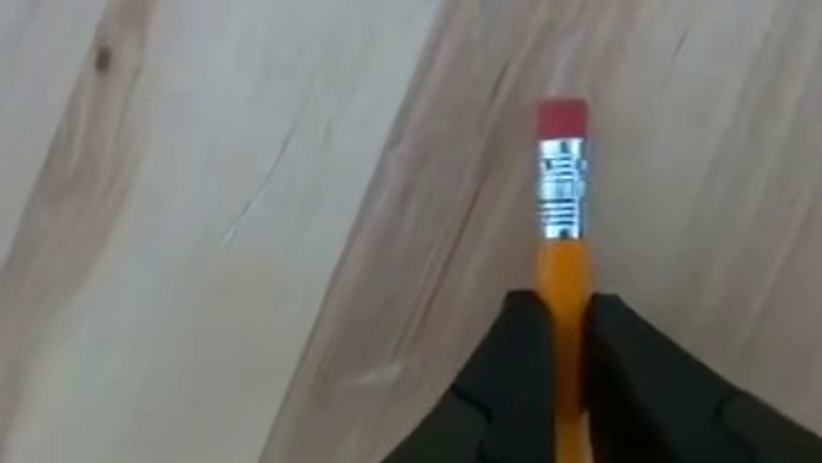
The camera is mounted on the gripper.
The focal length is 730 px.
How close are the fingertips to the orange pencil near (558, 233), distance-wise?
Roughly 2.7 cm
